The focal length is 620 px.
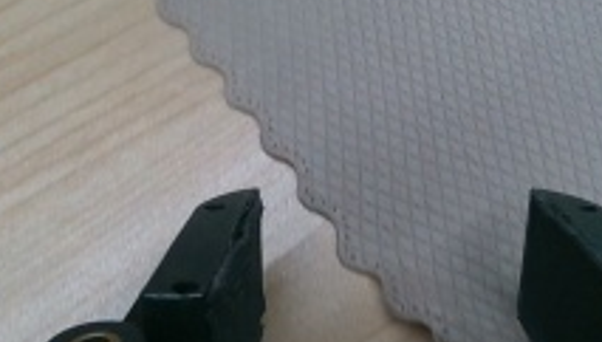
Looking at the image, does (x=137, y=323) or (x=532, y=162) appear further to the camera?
(x=532, y=162)

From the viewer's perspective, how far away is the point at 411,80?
0.423 ft

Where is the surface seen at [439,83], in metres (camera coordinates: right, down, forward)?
(0.029, -0.018, 0.128)

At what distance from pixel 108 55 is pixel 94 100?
0.038 feet

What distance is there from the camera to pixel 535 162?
0.119m

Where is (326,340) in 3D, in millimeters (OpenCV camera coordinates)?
(4, 30, 105)

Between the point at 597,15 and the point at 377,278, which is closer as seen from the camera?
the point at 377,278

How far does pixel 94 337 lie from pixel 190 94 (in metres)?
0.072

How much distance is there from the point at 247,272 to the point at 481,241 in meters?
0.050

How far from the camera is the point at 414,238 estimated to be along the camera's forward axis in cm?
11.3

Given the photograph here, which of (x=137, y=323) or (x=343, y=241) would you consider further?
(x=343, y=241)

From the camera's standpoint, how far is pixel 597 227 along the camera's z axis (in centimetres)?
7.7

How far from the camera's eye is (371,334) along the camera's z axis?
105 millimetres

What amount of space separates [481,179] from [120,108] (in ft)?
0.245

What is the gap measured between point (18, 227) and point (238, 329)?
2.41 inches

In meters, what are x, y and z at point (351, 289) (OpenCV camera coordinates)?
(0.009, 0.021, 0.109)

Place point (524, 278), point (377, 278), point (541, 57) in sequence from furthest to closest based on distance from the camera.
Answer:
point (541, 57)
point (377, 278)
point (524, 278)

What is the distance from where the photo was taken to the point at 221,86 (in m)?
0.131

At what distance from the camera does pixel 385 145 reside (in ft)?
0.401

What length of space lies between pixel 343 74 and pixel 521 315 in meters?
0.060

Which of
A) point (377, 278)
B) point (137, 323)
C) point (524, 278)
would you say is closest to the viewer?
point (137, 323)

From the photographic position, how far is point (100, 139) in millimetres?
126

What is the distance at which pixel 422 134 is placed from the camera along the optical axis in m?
0.123
